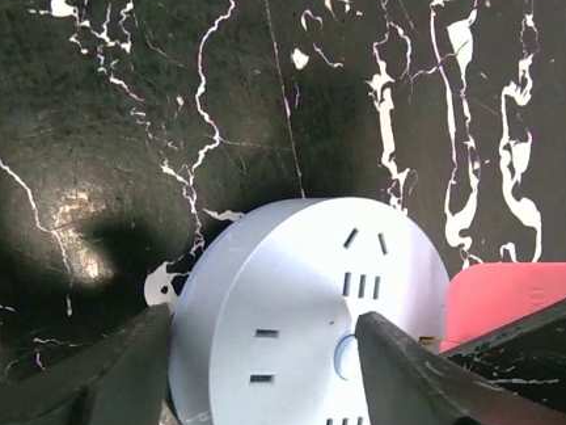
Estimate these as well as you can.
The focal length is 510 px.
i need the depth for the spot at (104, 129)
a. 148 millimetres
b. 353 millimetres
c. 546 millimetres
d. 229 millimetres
a
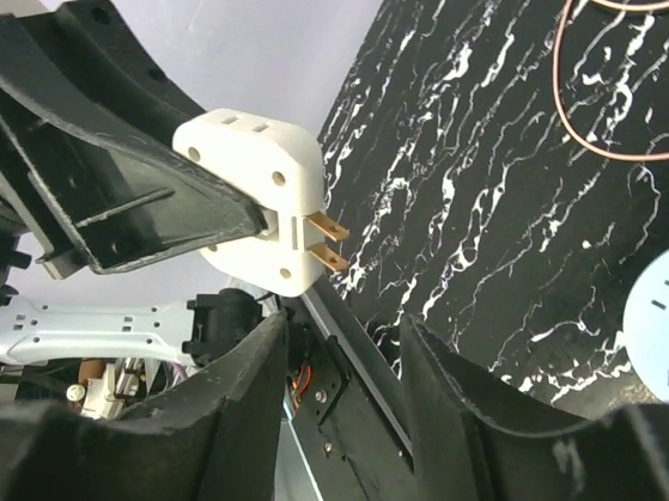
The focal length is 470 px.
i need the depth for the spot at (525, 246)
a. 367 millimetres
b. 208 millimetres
a
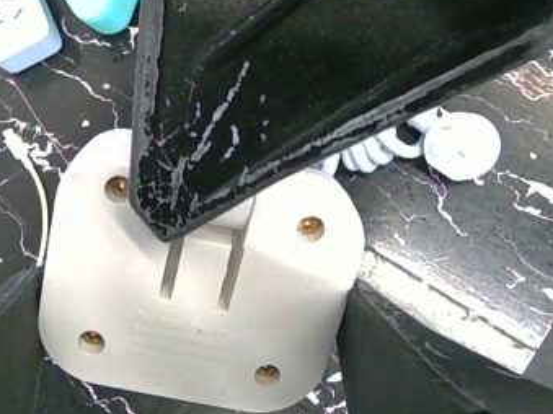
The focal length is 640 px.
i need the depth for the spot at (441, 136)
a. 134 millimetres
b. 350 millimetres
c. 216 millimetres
b
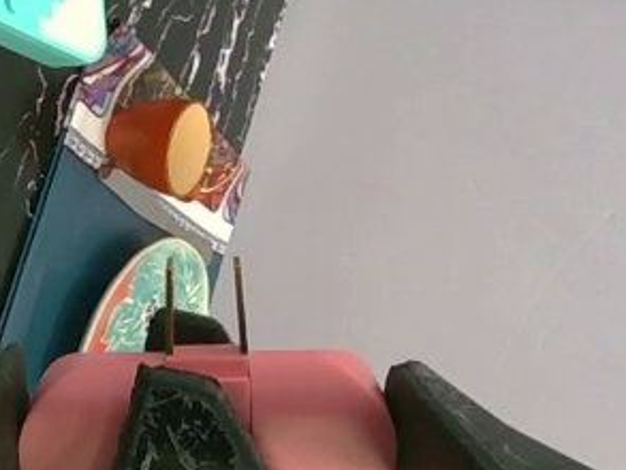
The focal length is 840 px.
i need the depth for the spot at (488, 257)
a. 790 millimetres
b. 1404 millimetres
a
